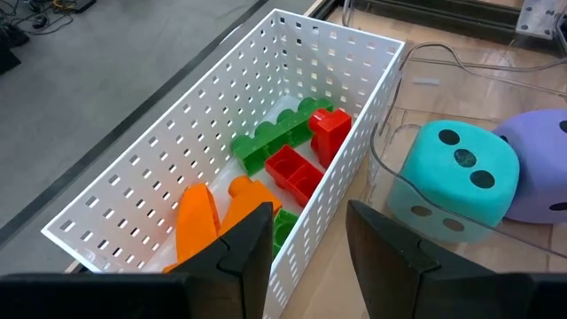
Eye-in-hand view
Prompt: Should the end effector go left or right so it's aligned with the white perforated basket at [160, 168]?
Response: left

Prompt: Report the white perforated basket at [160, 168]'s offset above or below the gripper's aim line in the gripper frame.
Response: Down by 3.4 centimeters.

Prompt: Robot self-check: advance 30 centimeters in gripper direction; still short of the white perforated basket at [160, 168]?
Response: No.

